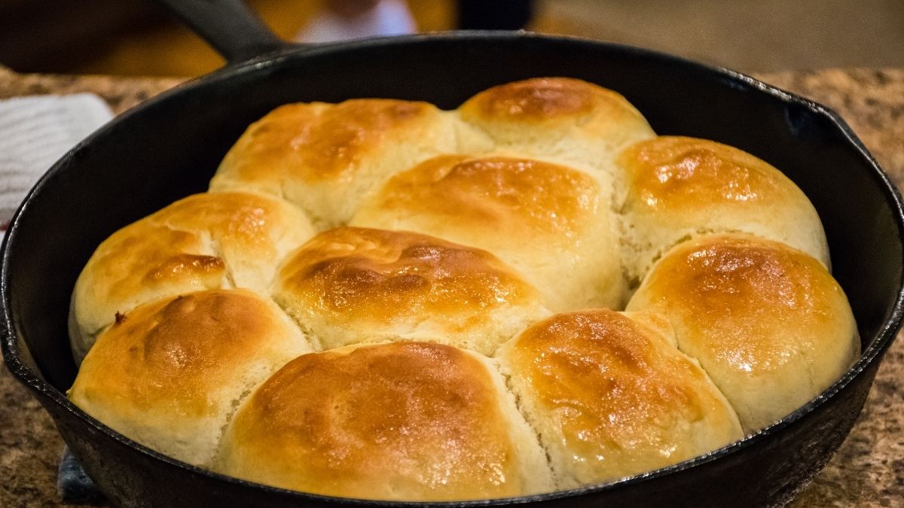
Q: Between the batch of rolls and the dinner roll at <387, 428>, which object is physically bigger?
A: I think the batch of rolls.
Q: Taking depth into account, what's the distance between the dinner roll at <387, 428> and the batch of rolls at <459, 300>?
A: Straight line: 62 millimetres.
